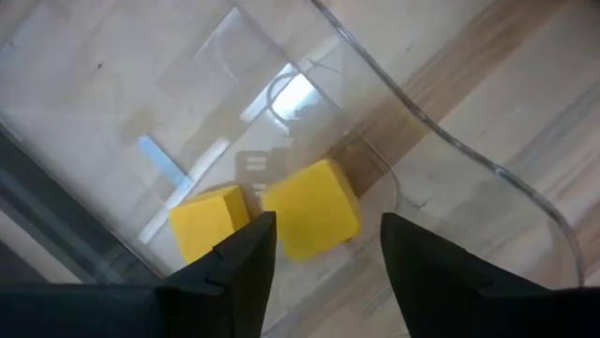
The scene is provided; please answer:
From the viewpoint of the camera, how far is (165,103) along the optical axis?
0.172 m

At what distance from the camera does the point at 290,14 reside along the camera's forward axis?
163mm

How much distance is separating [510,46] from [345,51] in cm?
8.9

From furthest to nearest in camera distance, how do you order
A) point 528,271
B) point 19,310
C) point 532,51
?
point 528,271, point 532,51, point 19,310

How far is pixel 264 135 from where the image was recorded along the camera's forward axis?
174 millimetres

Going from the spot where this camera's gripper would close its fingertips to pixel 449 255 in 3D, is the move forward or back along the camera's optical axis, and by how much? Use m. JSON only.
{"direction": "back", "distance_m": 0.039}

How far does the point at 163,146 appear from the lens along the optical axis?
176mm

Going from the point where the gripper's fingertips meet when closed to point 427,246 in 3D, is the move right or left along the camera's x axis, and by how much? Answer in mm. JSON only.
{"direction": "right", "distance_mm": 21}

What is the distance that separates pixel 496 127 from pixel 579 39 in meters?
0.060

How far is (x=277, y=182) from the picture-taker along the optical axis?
17.7 centimetres

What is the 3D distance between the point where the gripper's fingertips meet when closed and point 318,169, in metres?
0.028

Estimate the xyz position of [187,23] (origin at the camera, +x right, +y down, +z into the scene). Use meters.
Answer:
(-0.063, -0.081, 0.165)

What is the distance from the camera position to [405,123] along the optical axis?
0.171 metres

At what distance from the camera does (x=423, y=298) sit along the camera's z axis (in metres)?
0.075

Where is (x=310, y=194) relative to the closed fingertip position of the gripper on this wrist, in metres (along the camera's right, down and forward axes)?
(-0.007, -0.009, 0.020)

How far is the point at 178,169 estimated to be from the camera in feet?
0.586

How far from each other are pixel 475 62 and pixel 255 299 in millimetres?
165

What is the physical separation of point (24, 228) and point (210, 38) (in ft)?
0.497

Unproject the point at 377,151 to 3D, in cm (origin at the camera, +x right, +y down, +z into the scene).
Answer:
(4.3, -1.1, 17.3)

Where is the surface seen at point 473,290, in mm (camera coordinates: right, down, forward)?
(32, 22, 56)

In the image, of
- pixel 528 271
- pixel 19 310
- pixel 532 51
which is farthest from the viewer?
pixel 528 271

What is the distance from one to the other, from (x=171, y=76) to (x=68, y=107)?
6.4 cm

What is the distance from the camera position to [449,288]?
6.4 centimetres

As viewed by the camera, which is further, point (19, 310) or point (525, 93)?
point (525, 93)

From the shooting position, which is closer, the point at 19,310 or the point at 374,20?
the point at 19,310

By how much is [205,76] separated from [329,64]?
6.9 cm
